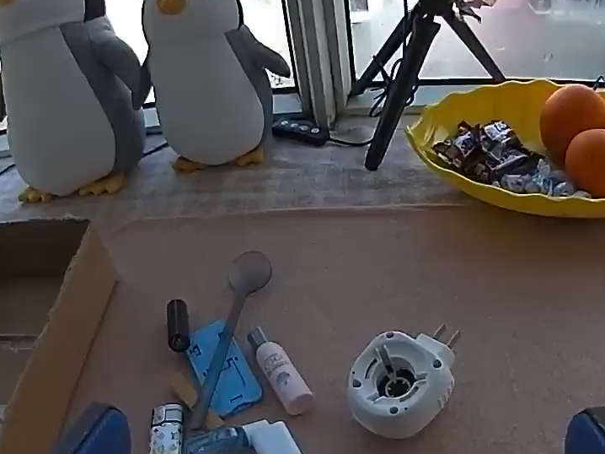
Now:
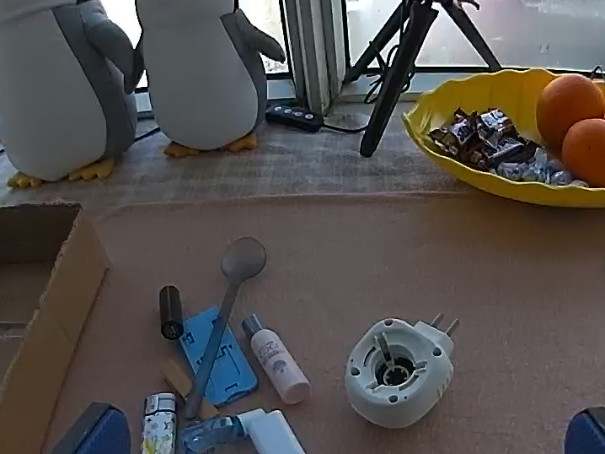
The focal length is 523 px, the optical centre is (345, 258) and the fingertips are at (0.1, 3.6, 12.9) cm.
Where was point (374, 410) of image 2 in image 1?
[376, 421]
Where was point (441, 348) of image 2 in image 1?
[442, 360]
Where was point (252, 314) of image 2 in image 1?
[257, 327]
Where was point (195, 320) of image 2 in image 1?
[202, 332]
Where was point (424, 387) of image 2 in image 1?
[425, 398]
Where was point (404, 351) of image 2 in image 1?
[405, 363]
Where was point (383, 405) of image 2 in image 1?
[384, 416]
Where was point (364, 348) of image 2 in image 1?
[365, 361]
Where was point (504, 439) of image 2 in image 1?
[505, 449]
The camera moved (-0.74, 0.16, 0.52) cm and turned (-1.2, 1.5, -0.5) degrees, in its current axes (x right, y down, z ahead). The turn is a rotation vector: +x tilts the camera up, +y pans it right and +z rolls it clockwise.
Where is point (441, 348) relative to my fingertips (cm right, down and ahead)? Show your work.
In image 1: (442, 360)
Lens distortion: small
Without the rotation = (442, 360) rotated by (1.2, -1.5, 0.5) degrees = (427, 349)
Shift in x = 427 - 441 = -14 px
Pixels from centre = 427 - 345 = 82 px
Depth = (focal length × move right - pixels from centre × move ahead) / shift = (523 × (-0.74) - 82 × 0.52) / (-14) = (-387.02 - 42.64) / (-14) = -429.66 / (-14) = 30.7 cm
Right of the camera ≈ 5.8 cm
Down from the camera ≈ 5.3 cm
Offset = (right, down, depth) - fingertips = (5.8, 5.3, 30.7) - (0.1, 3.6, 12.9) = (5.7, 1.7, 17.8) cm
Between the fingers? no
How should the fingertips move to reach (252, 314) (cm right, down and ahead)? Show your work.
In image 1: (257, 327)
Lens distortion: small
Without the rotation = (257, 327) rotated by (1.2, -1.5, 0.5) degrees = (243, 315)
Shift in x = 243 - 252 = -9 px, too small to triangulate
Estimated depth ≈ 36.3 cm
Right of the camera = (x - centre x) × depth / focal length = (252 - 345) × 36.3 / 523 = -6.5 cm
Down from the camera = (y - centre y) × depth / focal length = (314 - 258) × 36.3 / 523 = 3.9 cm
Offset = (right, down, depth) - fingertips = (-6.5, 3.9, 36.3) - (0.1, 3.6, 12.9) = (-6.6, 0.3, 23.4) cm
Between the fingers? no
